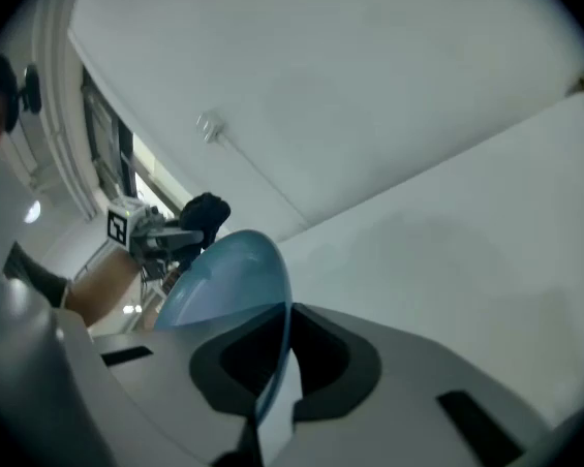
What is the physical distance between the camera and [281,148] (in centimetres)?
42.8

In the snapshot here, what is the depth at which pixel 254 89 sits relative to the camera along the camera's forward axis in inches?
12.83

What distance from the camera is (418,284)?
15.5 cm

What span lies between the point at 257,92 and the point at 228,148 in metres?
0.22

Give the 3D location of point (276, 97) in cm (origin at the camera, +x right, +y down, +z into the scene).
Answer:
(-4.3, -35.9, 32.9)

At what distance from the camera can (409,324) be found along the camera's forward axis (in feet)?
0.44

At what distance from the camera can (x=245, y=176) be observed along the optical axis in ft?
1.77

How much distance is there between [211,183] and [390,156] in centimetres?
67.4

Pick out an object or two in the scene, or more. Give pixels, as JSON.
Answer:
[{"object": "plate", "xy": [231, 278]}]

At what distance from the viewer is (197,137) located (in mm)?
488

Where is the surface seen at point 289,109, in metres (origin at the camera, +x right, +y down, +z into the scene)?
(-0.007, -0.328, 0.342)

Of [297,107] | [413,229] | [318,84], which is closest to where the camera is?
[413,229]

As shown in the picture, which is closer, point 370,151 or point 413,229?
point 413,229

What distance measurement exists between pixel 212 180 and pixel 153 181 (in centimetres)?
151.5

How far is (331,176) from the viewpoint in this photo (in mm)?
433

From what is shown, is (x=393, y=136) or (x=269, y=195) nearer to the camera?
(x=393, y=136)

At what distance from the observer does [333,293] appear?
25.8cm

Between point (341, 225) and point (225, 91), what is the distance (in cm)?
52.4
